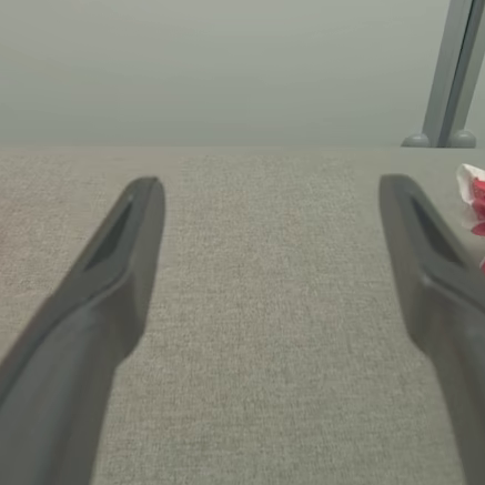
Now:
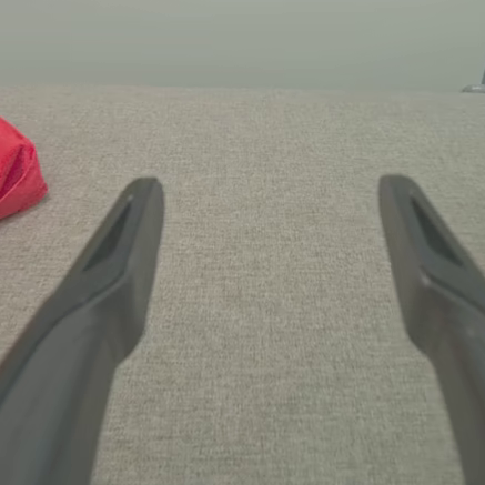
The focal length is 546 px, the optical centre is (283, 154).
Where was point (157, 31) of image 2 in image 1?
[113, 89]
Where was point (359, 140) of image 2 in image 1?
[287, 197]
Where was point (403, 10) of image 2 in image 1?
[345, 67]
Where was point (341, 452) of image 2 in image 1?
[244, 482]
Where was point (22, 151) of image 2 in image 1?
out of view
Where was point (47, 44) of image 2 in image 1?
[5, 102]
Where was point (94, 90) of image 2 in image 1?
[46, 153]
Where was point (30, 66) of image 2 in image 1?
out of view
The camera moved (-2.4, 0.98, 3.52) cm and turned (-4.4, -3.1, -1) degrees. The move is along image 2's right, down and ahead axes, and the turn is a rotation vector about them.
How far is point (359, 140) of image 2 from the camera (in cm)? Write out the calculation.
Same point in image 1: (287, 197)
Lens distortion: small
Corrected for the turn = (287, 197) rotated by (4.4, 3.1, 1) degrees = (316, 155)
Disparity in x = 316 - 359 = -43 px
Pixels from centre = 316 - 283 = 33 px
Depth = (focal length * move right - pixels from centre * move ahead) / disparity = (546 * (-2.4) - 33 * 3.52) / (-43) = (-1310.4 - 116.16) / (-43) = -1426.56 / (-43) = 33.2 cm
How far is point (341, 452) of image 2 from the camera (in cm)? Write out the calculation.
Same point in image 1: (244, 482)
Lens distortion: small
Corrected for the turn = (244, 482) rotated by (4.4, 3.1, 1) degrees = (270, 426)
Disparity in x = 270 - 341 = -71 px
Pixels from centre = 270 - 283 = -13 px
Depth = (focal length * move right - pixels from centre * move ahead) / disparity = (546 * (-2.4) - (-13) * 3.52) / (-71) = (-1310.4 - (-45.76)) / (-71) = -1264.64 / (-71) = 17.8 cm
